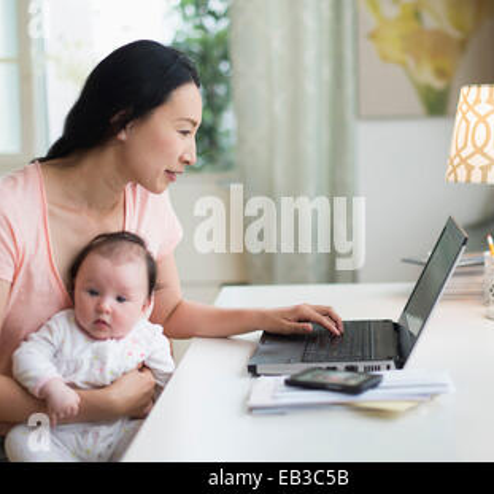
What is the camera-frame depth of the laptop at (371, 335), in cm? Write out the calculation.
Edges: (249, 372), (468, 236)
Real span parallel to the image plane ≈ 45.7 cm
Span in the image = √((468 − 249)² + (372 − 236)²) = 258 px
Focal length ≈ 910 px
Depth = focal length × real span / span in the image = 910 × 45.7 / 258 = 161.2 cm
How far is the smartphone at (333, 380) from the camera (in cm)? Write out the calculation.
Edges: (286, 377), (379, 385)
Real span parallel to the image plane ≈ 13.8 cm
Span in the image = √((379 − 286)² + (385 − 377)²) = 93 px
Depth = focal length × real span / span in the image = 910 × 13.8 / 93 = 135.0 cm
